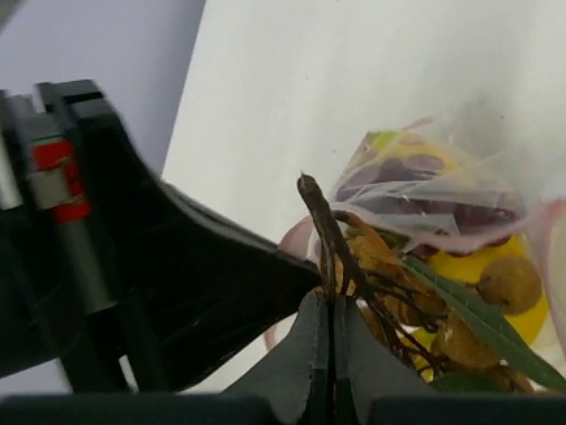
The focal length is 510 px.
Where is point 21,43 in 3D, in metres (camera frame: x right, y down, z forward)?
(-0.313, -0.202, 0.658)

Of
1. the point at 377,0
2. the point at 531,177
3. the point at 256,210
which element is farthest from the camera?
the point at 256,210

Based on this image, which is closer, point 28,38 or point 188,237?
point 188,237

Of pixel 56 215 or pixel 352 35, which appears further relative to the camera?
pixel 352 35

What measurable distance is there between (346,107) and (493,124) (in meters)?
0.166

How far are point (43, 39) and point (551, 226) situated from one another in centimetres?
62.6

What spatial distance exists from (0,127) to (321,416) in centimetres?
10.1

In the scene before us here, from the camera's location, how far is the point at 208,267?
0.176m

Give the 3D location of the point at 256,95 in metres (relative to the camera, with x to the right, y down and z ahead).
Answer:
(-0.031, -0.143, 0.644)

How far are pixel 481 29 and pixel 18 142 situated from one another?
42.0 cm

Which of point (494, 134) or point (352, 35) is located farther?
point (352, 35)

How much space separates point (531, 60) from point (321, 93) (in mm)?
227

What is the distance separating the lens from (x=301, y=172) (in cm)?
55.9

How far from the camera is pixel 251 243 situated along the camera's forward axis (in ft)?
0.618

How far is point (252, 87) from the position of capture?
2.145ft

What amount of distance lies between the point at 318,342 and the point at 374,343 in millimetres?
12

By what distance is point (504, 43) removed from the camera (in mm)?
423

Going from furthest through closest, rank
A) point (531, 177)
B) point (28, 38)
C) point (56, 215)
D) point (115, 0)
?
point (115, 0) > point (28, 38) > point (531, 177) > point (56, 215)

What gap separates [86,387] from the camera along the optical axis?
0.146 m

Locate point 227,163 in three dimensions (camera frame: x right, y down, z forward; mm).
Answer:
(-68, -61, 657)

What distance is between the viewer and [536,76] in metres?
0.396

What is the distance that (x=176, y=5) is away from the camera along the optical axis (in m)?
0.788

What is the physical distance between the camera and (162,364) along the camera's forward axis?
169mm
